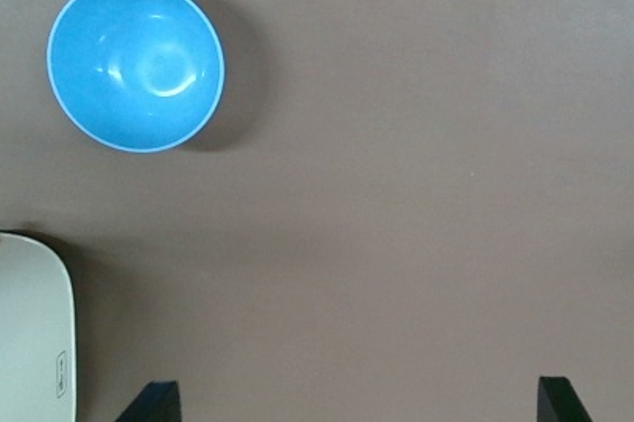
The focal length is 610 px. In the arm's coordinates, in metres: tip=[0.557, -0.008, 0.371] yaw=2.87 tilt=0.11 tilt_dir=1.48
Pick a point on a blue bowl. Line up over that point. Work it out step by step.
Blue bowl: at (134, 64)
Going straight down, the gripper lands at: (379, 148)
Offset right in the picture ≈ -0.203 m
Offset up in the picture ≈ 0.077 m
Picture right, in the arm's axes = (cos(yaw), sin(yaw)) = (cos(2.87), sin(2.87)) = (-0.963, 0.268)
Picture up, in the arm's axes = (-sin(yaw), cos(yaw)) = (-0.268, -0.963)
Move = offset right × picture right + offset up × picture up = -0.203 × (-0.963, 0.268) + 0.077 × (-0.268, -0.963) = (0.175, -0.129) m
Goal = tip + move = (0.557, -0.008) + (0.175, -0.129) = (0.732, -0.137) m
Distance to move = √(0.175² + (-0.129)²) = 0.217 m
Already lined up (within 0.02 m)? 0.217 ≥ 0.02, so no
